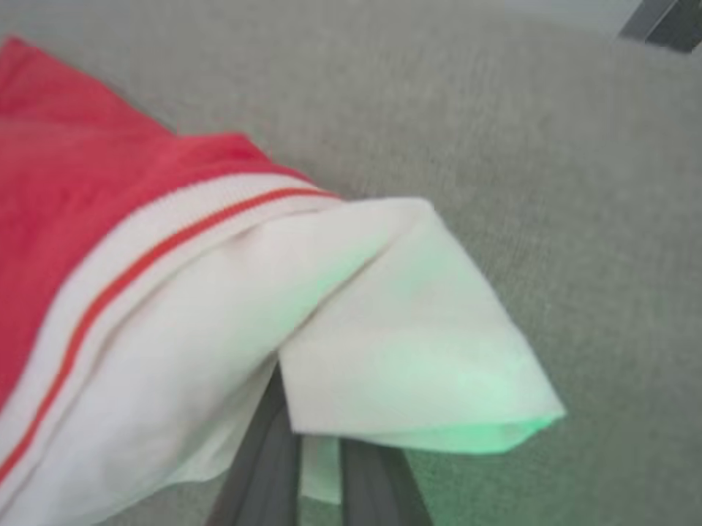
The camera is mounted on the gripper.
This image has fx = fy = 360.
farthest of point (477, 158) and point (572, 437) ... point (477, 158)
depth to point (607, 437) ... 153 millimetres
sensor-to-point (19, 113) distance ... 153 millimetres
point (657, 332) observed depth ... 169 millimetres
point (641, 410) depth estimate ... 159 millimetres
